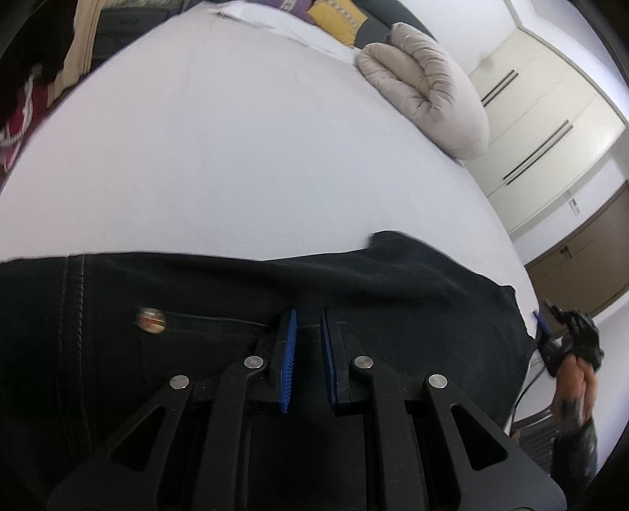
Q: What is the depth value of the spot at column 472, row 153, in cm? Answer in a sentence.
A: In camera coordinates, the spot at column 472, row 153 has a depth of 88.6 cm.
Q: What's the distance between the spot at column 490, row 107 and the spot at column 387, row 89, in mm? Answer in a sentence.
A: The spot at column 490, row 107 and the spot at column 387, row 89 are 1576 mm apart.
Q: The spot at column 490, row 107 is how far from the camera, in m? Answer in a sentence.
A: Looking through the camera, the spot at column 490, row 107 is about 1.444 m away.
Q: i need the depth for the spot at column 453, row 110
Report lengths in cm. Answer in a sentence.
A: The distance from the camera to the spot at column 453, row 110 is 70.4 cm.
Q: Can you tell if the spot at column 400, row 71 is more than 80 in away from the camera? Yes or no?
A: No
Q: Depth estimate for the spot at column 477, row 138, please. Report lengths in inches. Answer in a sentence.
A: From the viewpoint of this photo, the spot at column 477, row 138 is 31.7 in away.
